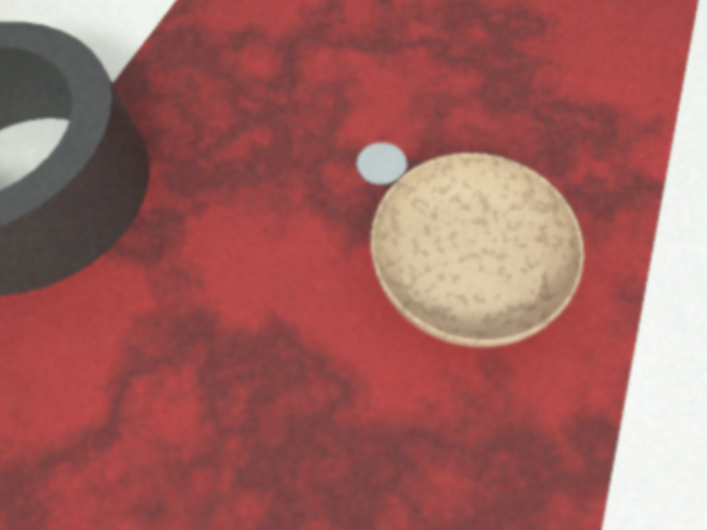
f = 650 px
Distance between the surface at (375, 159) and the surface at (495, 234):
2.6 inches
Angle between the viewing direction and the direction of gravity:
25 degrees
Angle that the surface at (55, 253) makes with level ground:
90 degrees
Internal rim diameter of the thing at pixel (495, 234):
3.2 inches
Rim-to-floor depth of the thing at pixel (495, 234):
0.7 inches
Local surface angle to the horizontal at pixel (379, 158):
0 degrees
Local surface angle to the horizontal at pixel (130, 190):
90 degrees
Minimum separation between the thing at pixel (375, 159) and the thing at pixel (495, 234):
0.7 inches
